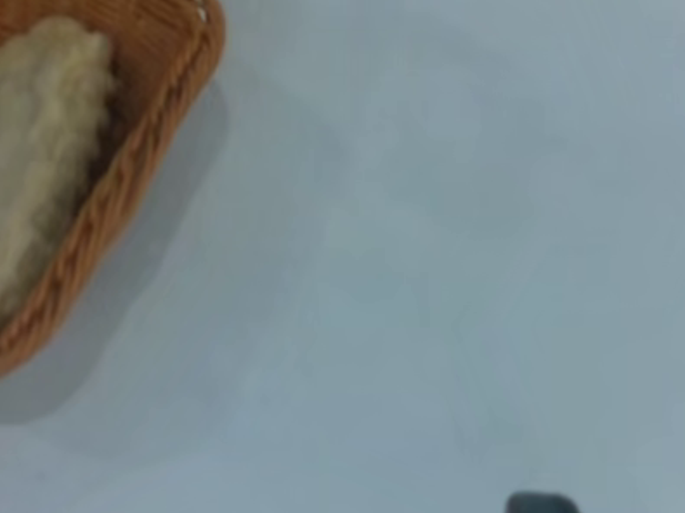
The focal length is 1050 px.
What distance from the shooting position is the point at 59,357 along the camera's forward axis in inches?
18.93

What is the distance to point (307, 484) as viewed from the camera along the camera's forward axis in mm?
477

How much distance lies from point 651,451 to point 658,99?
7.36 inches

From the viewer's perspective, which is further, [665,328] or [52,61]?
[665,328]

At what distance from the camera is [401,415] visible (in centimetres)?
49.3

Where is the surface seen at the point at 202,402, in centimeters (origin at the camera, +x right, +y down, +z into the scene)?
(-6.5, 6.8, 48.3)

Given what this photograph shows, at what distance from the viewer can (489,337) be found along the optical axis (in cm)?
51.1

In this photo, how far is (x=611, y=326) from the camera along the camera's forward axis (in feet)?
1.71

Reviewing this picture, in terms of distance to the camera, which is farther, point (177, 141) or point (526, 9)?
point (526, 9)

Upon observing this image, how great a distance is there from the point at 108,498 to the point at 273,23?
0.830 ft

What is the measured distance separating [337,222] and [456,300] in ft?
0.23

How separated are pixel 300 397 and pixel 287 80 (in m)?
0.16

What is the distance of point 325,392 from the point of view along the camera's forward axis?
0.49 metres

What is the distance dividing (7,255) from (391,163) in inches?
7.75

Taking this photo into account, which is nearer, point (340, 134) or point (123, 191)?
point (123, 191)

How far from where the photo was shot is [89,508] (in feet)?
1.51

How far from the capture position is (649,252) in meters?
0.54

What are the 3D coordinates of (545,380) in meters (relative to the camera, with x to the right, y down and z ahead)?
(0.098, 0.060, 0.508)

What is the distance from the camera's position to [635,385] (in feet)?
1.68

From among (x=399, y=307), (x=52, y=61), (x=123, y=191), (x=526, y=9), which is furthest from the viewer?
(x=526, y=9)

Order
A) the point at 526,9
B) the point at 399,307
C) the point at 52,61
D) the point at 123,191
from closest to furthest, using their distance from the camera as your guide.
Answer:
the point at 123,191 < the point at 52,61 < the point at 399,307 < the point at 526,9

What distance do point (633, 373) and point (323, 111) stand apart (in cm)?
20.1

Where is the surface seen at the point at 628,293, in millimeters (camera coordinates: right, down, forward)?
(142, 19, 528)
